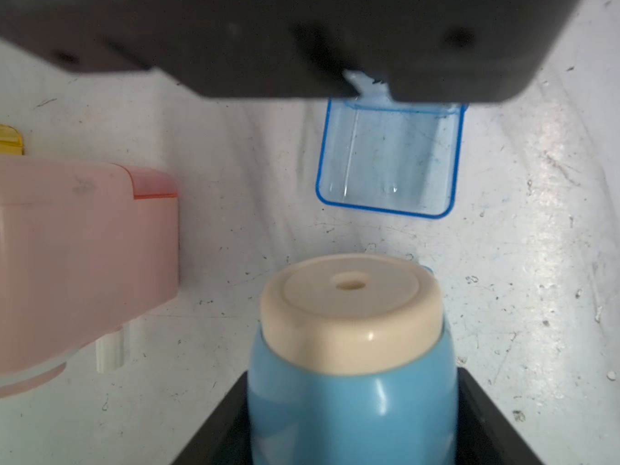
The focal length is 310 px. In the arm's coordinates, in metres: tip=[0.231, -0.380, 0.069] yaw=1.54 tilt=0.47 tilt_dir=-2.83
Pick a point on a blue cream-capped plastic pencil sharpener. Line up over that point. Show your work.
Blue cream-capped plastic pencil sharpener: pixel (352, 421)
Spot straight below the gripper: (337, 380)
Offset right in the picture ~ 0.009 m
Offset up in the picture ~ 0.011 m (as if seen from straight overhead; perspective puts the point's pixel below the landing spot)
Picture right, in the arm's axes = (cos(yaw), sin(yaw)) = (cos(1.54), sin(1.54)) = (0.031, 1.000)
Picture up, in the arm's axes = (-sin(yaw), cos(yaw)) = (-1.000, 0.031)
Move = offset right * picture right + offset up * picture up = 0.009 * (0.031, 1.000) + 0.011 * (-1.000, 0.031) = (-0.011, 0.009) m
Target = tip + move = (0.231, -0.380) + (-0.011, 0.009) = (0.220, -0.371) m
Length of the move = sqrt((-0.011)**2 + 0.009**2) = 0.014 m
Lined up to begin with (within 0.02 m)? 0.014 < 0.02, so yes
